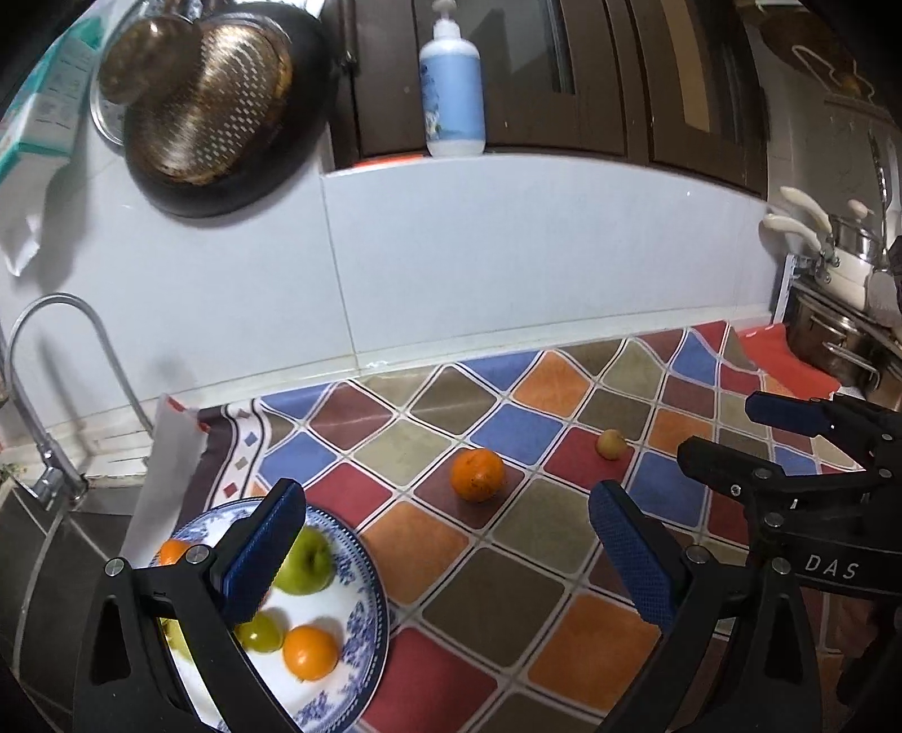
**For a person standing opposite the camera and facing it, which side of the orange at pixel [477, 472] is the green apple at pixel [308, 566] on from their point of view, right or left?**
right

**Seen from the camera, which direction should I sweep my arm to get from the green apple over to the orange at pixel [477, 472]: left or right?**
right

